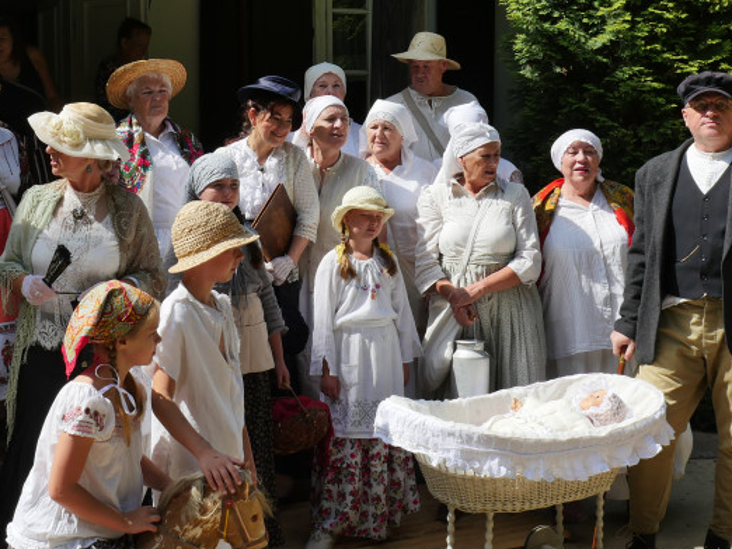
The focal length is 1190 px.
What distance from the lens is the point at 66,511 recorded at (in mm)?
3228

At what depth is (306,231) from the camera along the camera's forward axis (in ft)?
17.6

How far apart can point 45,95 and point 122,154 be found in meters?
3.86

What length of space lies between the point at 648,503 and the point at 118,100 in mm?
3033

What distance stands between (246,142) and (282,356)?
109 centimetres

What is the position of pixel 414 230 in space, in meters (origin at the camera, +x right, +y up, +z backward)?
(0.23, 0.22, -5.78)

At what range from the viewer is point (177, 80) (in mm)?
5606

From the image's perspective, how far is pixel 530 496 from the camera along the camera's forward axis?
4.54 meters

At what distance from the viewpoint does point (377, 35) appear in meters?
7.29

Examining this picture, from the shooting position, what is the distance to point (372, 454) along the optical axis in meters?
5.22

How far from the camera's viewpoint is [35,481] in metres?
3.28

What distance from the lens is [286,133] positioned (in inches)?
212

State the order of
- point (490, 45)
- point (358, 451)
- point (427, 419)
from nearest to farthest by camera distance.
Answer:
point (427, 419), point (358, 451), point (490, 45)

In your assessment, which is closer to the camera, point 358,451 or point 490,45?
point 358,451

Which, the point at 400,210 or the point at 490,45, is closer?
the point at 400,210

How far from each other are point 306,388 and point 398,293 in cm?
60

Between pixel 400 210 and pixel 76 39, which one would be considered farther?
pixel 76 39

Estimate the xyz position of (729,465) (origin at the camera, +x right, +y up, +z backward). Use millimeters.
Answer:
(1510, -791, -5165)

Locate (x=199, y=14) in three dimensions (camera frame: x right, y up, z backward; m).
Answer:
(-1.34, 2.10, -9.42)

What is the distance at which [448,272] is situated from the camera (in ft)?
18.2

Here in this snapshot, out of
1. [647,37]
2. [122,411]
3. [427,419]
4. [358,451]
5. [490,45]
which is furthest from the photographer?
[490,45]

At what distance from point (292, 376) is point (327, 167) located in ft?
3.22

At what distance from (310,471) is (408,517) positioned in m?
0.59
